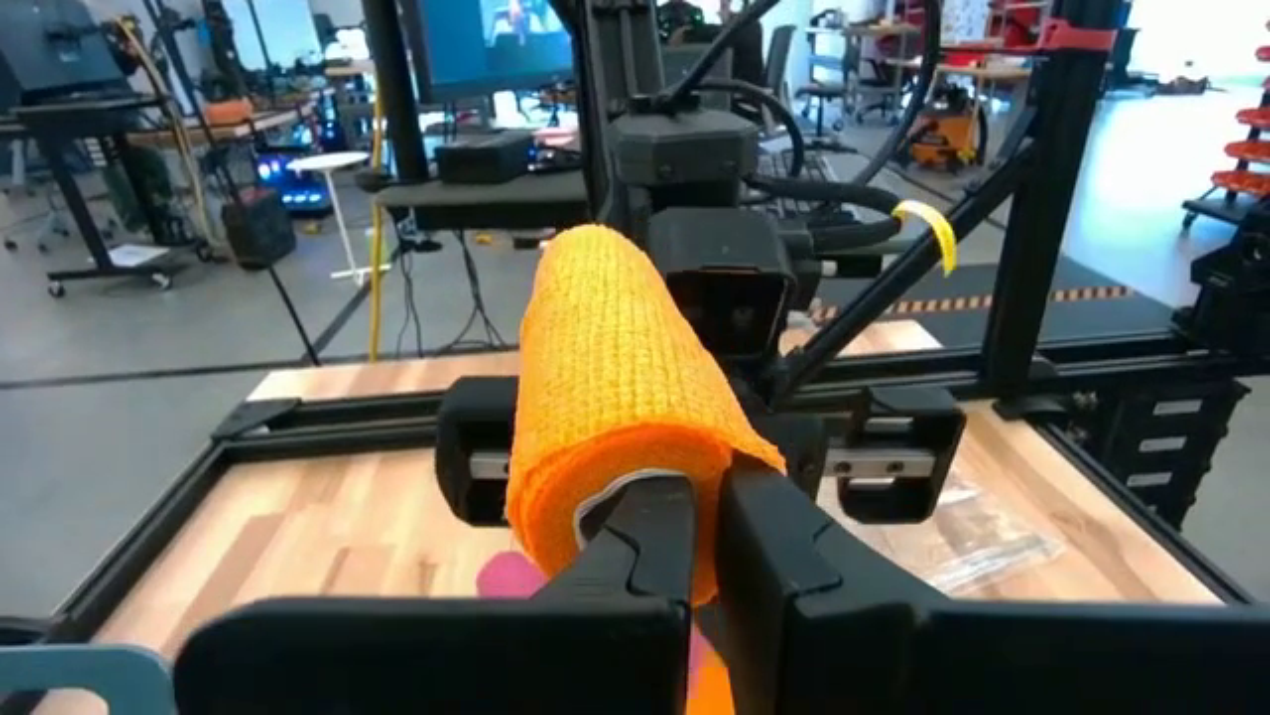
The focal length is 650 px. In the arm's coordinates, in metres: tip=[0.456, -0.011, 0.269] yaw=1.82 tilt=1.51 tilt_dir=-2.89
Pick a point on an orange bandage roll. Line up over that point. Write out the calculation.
Orange bandage roll: at (628, 408)
Where the gripper would land: (699, 475)
Error right in the picture ≈ -0.010 m
Error up in the picture ≈ -0.008 m (measured in the arm's xy plane; from this camera angle, the point appears above the landing spot)
Picture right, in the arm's axes = (cos(yaw), sin(yaw)) = (cos(1.82), sin(1.82)) = (-0.247, 0.969)
Picture up, in the arm's axes = (-sin(yaw), cos(yaw)) = (-0.969, -0.247)
Move = error right · picture right + error up · picture up = -0.010 · (-0.247, 0.969) + (-0.008) · (-0.969, -0.247) = (0.010, -0.008) m
New position = tip + move = (0.456, -0.011) + (0.010, -0.008) = (0.466, -0.019) m
Length of the move = √(0.010² + (-0.008)²) = 0.013 m
Lined up before moving (within 0.02 m)? 0.013 < 0.02, so yes
